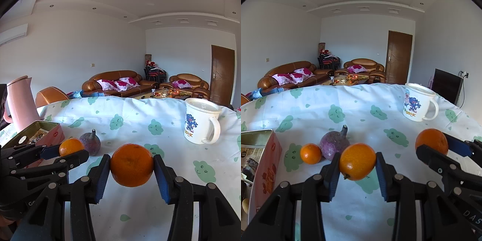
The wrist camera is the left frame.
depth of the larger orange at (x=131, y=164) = 98 millimetres
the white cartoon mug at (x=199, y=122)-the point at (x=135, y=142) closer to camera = the white cartoon mug at (x=199, y=122)
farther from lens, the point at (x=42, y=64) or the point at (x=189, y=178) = the point at (x=42, y=64)
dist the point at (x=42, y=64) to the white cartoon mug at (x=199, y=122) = 2729 millimetres
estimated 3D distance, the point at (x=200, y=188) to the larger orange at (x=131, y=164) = 64 millimetres
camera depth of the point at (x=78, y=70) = 2456 millimetres
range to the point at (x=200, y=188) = 57 millimetres
